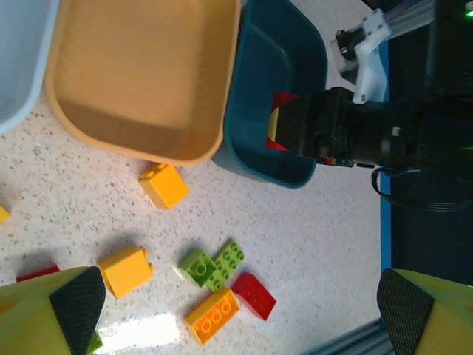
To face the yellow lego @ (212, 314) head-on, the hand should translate 3 cm to the left and 23 cm down.
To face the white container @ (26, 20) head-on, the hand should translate 19 cm to the left and 8 cm up.
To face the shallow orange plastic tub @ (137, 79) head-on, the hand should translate 12 cm to the left and 3 cm up.
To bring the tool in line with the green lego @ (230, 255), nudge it left.
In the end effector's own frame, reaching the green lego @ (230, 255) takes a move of 1 cm to the left, 19 cm down and 22 cm forward.
